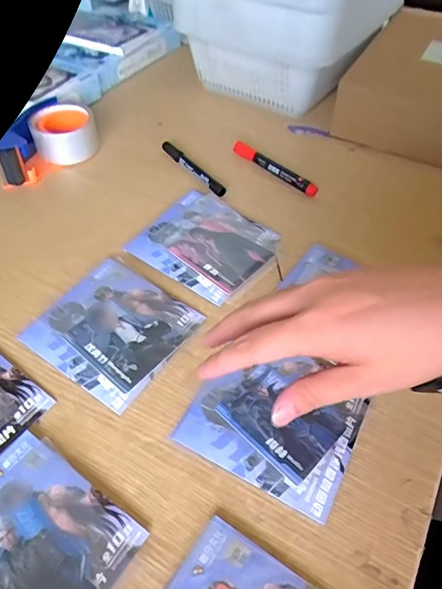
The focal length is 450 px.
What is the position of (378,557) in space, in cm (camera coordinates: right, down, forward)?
(11.5, 19.1, 32.7)

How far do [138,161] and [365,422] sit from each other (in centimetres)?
46.3

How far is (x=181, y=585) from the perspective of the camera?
0.31m

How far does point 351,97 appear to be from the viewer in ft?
2.22

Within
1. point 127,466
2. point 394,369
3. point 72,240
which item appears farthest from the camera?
point 72,240

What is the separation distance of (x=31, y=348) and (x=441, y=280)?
1.173ft

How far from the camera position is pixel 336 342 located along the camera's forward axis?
0.868 feet

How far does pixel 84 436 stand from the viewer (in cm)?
38.3

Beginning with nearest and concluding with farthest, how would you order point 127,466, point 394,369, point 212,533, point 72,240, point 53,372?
point 394,369 < point 212,533 < point 127,466 < point 53,372 < point 72,240

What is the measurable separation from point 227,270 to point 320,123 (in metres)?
0.41

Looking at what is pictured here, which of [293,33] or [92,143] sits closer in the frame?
[293,33]

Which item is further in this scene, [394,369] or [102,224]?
[102,224]

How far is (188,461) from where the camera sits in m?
0.37

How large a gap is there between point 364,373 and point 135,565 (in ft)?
0.70

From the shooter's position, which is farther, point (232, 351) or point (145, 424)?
point (145, 424)

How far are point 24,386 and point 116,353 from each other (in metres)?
0.09

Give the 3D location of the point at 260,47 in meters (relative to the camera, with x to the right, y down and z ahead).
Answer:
(0.055, -0.349, 0.636)

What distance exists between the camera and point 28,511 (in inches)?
13.25

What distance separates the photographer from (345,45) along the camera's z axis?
1.17 m

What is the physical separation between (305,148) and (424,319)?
451 mm

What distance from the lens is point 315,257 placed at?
504 mm

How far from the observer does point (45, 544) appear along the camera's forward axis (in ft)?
1.06

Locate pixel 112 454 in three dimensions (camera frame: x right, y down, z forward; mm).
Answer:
(-90, 132, 373)
